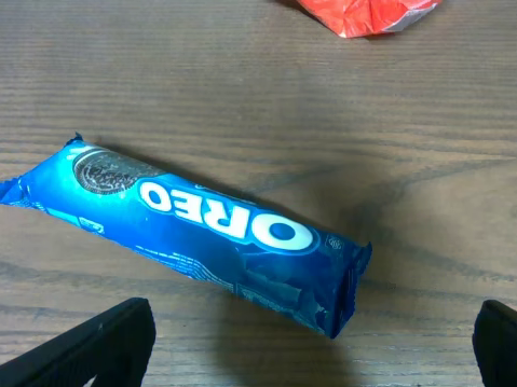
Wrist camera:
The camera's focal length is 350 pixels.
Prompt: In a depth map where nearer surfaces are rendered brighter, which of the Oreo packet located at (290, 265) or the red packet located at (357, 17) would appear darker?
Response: The red packet

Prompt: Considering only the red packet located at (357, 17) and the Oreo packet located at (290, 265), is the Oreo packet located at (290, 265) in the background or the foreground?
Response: The foreground

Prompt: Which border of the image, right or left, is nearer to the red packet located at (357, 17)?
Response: Right

